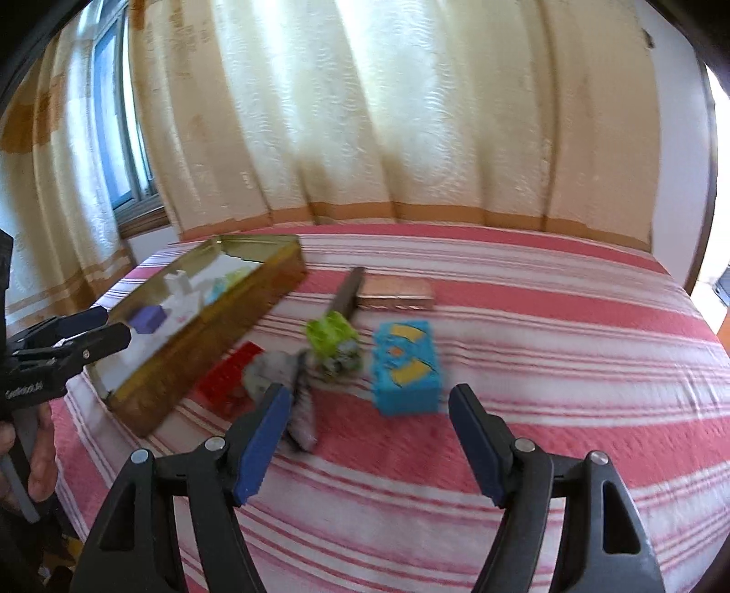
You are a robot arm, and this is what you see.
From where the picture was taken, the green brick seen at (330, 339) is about 19.2 cm away.
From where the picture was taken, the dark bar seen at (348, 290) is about 26.6 cm away.
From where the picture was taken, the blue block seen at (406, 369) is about 17.1 cm away.
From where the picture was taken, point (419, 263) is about 34.2 cm away.
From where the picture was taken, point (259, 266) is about 26.9 cm away.
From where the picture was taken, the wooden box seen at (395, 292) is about 26.8 cm away.
